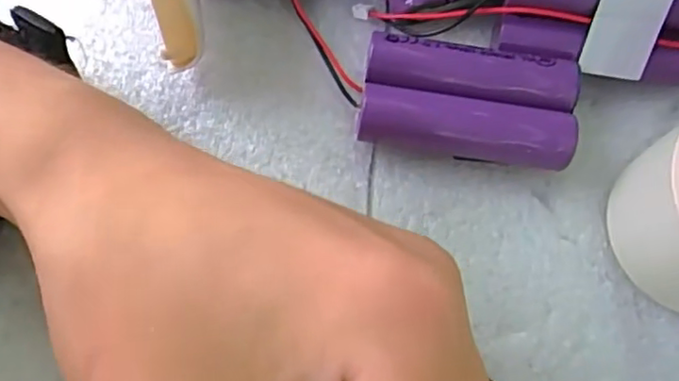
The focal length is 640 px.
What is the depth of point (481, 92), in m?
0.190
